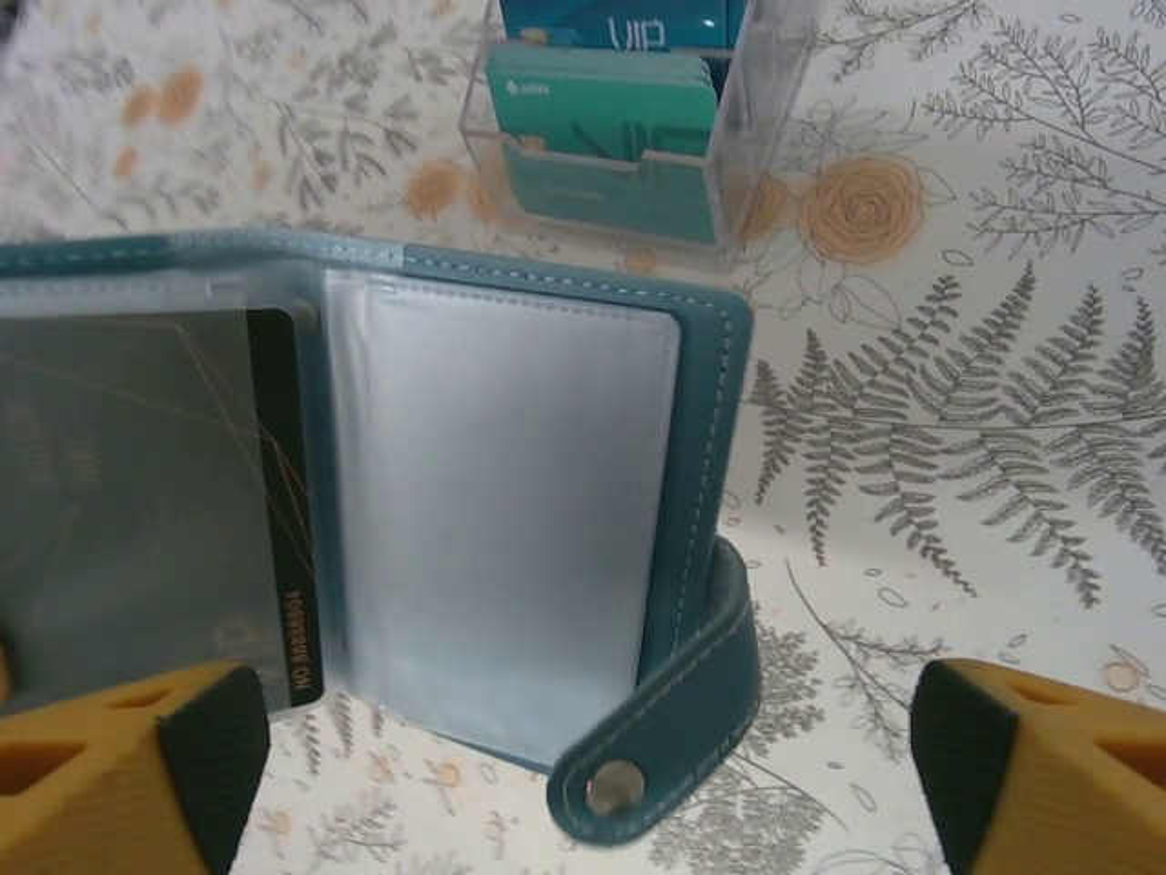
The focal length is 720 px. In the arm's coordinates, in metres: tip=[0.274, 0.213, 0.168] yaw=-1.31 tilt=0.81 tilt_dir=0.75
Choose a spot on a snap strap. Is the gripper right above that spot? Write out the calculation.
Snap strap: at (676, 730)
Going straight down, the gripper lands at: (632, 686)
Gap right in the image ≈ 0.004 m
Gap up in the image ≈ -0.007 m
Image right, in the arm's axes = (cos(yaw), sin(yaw)) = (cos(-1.31), sin(-1.31)) = (0.258, -0.966)
Image up, in the arm's axes = (-sin(yaw), cos(yaw)) = (0.966, 0.258)
Move = gap right × image right + gap up × image up = 0.004 × (0.258, -0.966) + (-0.007) × (0.966, 0.258) = (-0.006, -0.006) m
New position = tip + move = (0.274, 0.213) + (-0.006, -0.006) = (0.268, 0.207) m
Distance to move = √((-0.006)² + (-0.006)²) = 0.008 m
Lined up (within 0.02 m)? 0.008 < 0.02, so yes
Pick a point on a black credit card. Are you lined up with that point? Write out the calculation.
Black credit card: at (276, 509)
Going straight down, the gripper lands at: (632, 686)
Gap right in the image ≈ -0.063 m
Gap up in the image ≈ 0.028 m
Image right, in the arm's axes = (cos(yaw), sin(yaw)) = (cos(-1.31), sin(-1.31)) = (0.258, -0.966)
Image up, in the arm's axes = (-sin(yaw), cos(yaw)) = (0.966, 0.258)
Move = gap right × image right + gap up × image up = -0.063 × (0.258, -0.966) + 0.028 × (0.966, 0.258) = (0.011, 0.068) m
New position = tip + move = (0.274, 0.213) + (0.011, 0.068) = (0.285, 0.281) m
Distance to move = √(0.011² + 0.068²) = 0.069 m
Lined up (within 0.02 m)? 0.069 ≥ 0.02, so no
